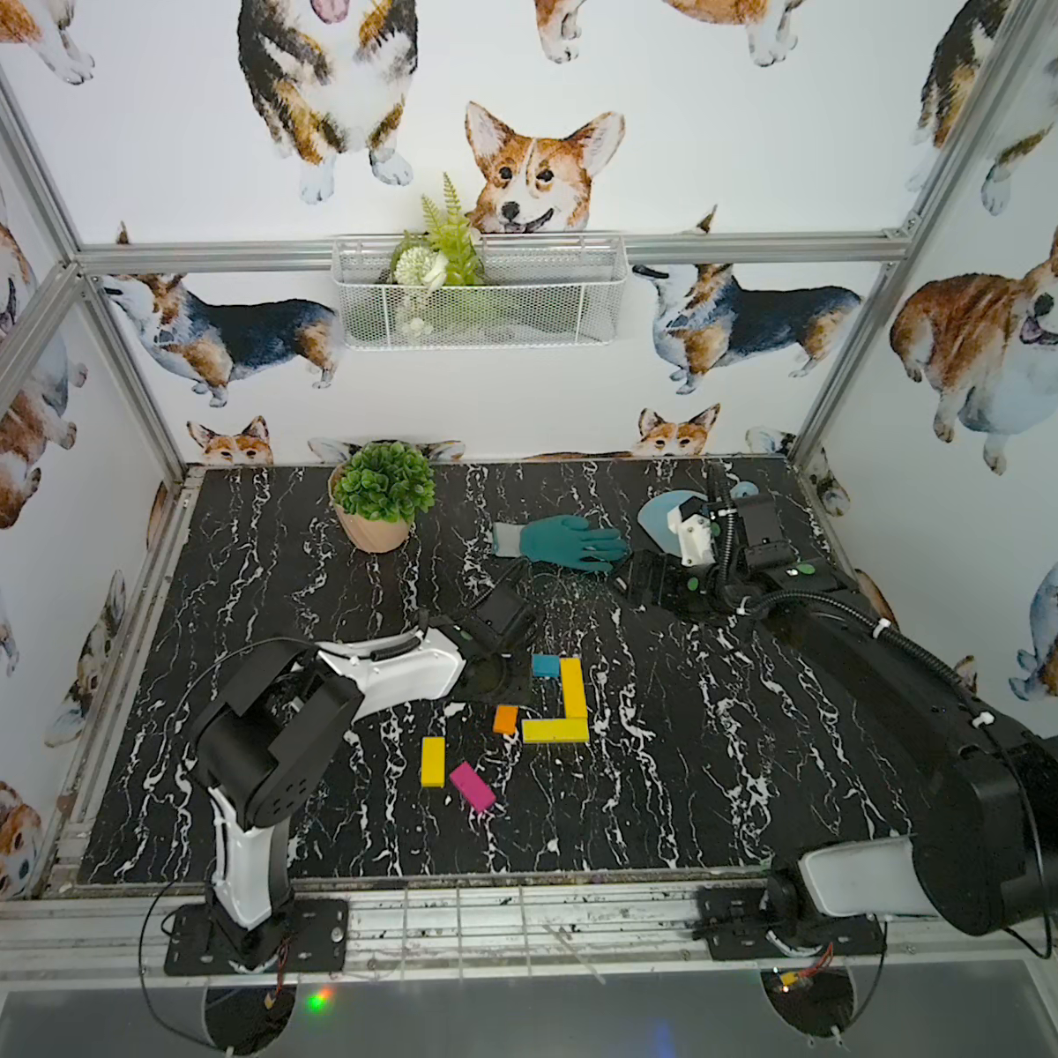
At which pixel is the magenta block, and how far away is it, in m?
(470, 783), 0.860 m
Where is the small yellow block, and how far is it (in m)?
(432, 748), 0.886 m
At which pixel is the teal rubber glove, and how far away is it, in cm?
(572, 540), 111.4 cm
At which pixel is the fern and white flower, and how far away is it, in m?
(437, 270), 0.831 m
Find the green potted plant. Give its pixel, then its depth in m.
(377, 490), 0.977 m
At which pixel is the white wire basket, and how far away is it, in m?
(535, 290), 0.860 m
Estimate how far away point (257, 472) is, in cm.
123.9
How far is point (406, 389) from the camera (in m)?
1.16
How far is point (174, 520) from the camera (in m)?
1.20
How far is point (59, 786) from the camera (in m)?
0.91
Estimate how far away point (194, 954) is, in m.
0.74
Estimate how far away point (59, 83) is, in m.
0.79
